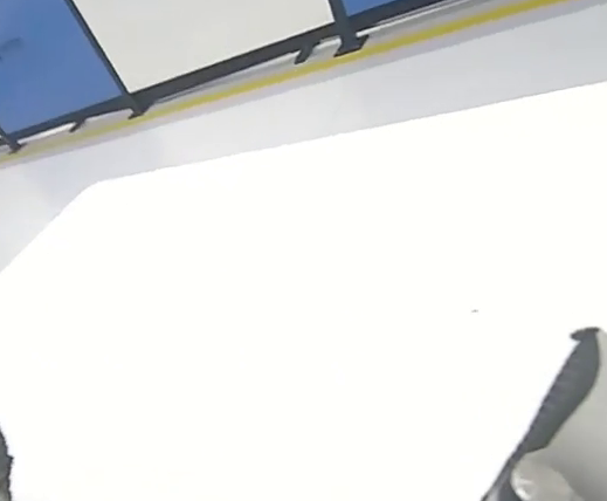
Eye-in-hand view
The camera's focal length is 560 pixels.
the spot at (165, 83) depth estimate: 2832 millimetres
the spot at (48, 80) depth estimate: 3006 millimetres
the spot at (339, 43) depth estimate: 2464 millimetres
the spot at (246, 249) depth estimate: 427 millimetres
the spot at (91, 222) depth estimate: 600 millimetres
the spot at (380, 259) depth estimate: 356 millimetres
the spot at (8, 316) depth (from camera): 508 millimetres
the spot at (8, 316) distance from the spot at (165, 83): 2516 millimetres
